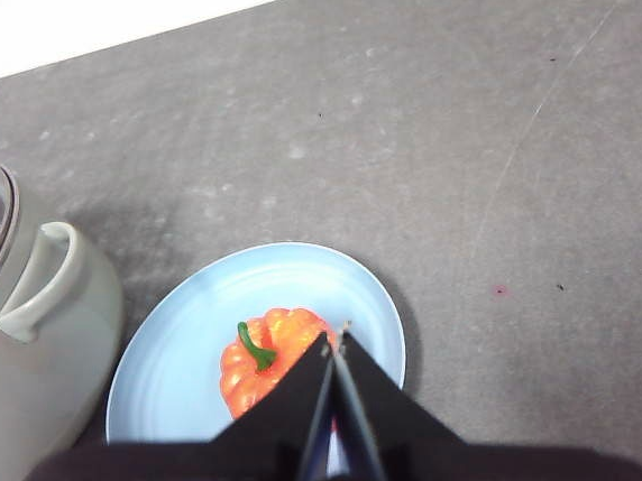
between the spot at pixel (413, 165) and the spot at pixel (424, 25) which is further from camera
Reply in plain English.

Seen from the camera, of the spot at pixel (413, 165) and the spot at pixel (424, 25) the further one is the spot at pixel (424, 25).

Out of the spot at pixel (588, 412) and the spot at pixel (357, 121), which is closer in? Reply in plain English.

Between the spot at pixel (588, 412) and the spot at pixel (357, 121), the one closer to the camera is the spot at pixel (588, 412).

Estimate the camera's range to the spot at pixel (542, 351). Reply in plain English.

From where the picture was taken, the spot at pixel (542, 351) is about 30.0 centimeters away.

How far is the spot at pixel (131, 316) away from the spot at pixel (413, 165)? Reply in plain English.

From the spot at pixel (131, 316) to the spot at pixel (413, 165) it is 26.3 centimeters.

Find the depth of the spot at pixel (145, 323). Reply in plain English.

From where the picture was taken, the spot at pixel (145, 323) is about 37.0 centimeters away.

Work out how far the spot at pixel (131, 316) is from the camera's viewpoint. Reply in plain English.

The range from the camera to the spot at pixel (131, 316) is 41.2 centimeters.

